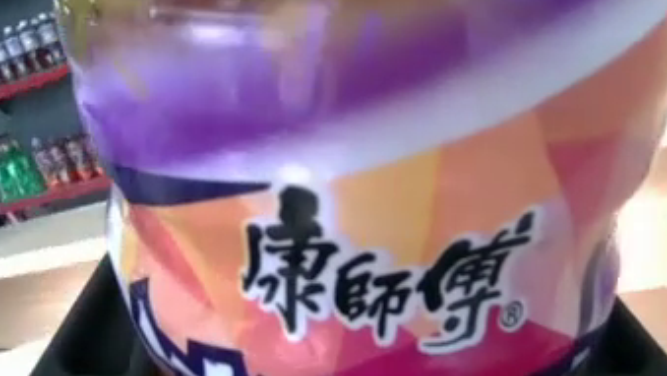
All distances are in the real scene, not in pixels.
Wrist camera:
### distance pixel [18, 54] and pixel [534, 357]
Approx. 2287 mm

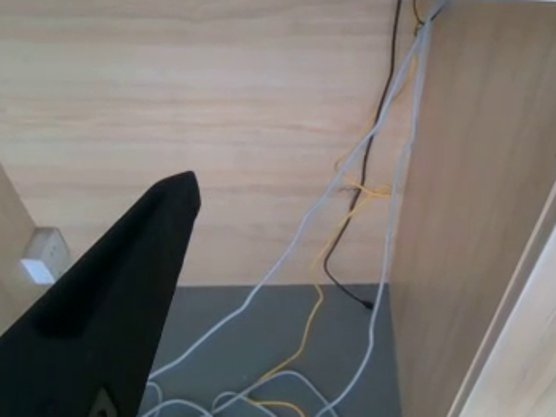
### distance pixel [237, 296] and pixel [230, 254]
Approx. 106 mm

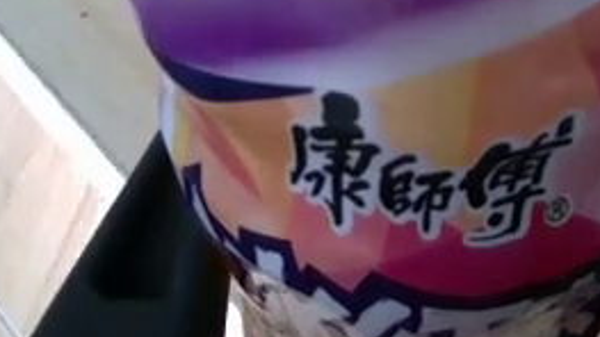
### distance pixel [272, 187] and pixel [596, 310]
Approx. 42 mm

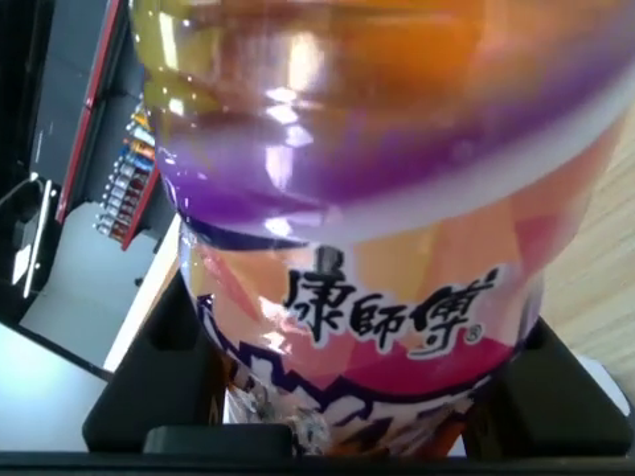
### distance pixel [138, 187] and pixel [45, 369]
Approx. 1542 mm

